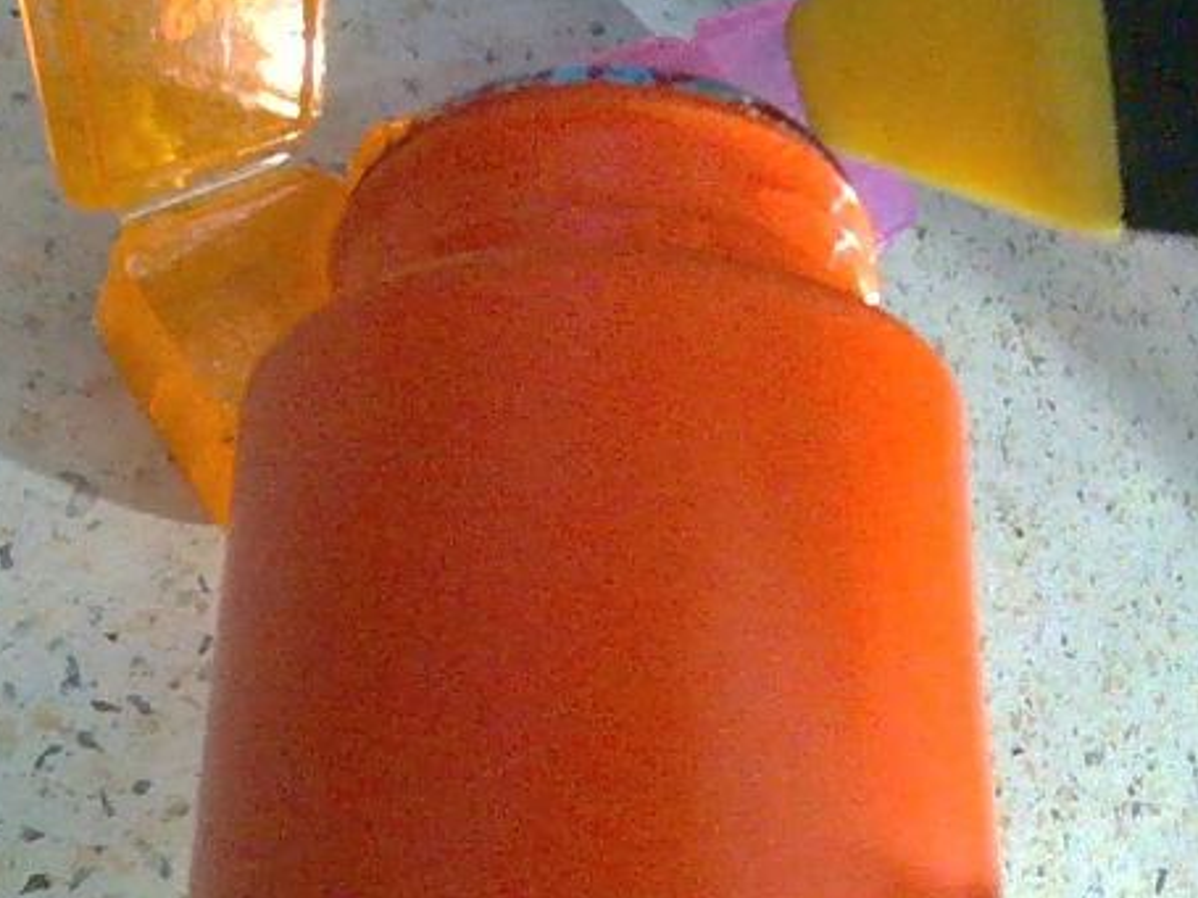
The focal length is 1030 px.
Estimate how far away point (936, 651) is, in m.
0.063
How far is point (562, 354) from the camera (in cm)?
5.5
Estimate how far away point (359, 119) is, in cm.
13.9
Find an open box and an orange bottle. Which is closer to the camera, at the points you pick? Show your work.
Open box: at (177, 330), depth: about 10.5 cm
Orange bottle: at (585, 593), depth: about 5.5 cm
Comparison: 5.5 < 10.5
Answer: orange bottle
